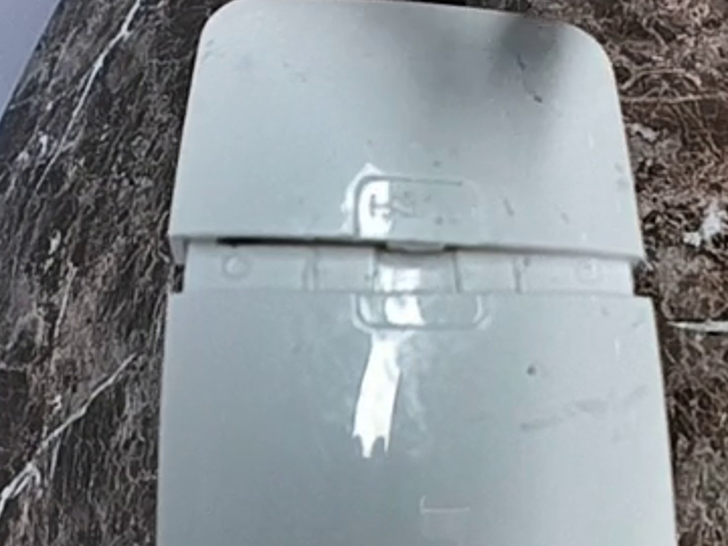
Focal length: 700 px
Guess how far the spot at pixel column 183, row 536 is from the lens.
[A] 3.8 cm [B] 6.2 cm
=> B
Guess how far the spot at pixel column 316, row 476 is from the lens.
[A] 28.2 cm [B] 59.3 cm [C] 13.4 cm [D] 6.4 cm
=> D
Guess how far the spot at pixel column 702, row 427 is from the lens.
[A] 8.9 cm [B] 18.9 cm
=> B
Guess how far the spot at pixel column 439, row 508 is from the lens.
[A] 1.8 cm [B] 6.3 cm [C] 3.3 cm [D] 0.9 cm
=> B
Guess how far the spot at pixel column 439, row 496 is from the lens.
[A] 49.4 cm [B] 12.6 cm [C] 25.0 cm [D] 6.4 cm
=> D
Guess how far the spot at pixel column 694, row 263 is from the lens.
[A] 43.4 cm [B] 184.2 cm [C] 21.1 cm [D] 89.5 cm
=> C
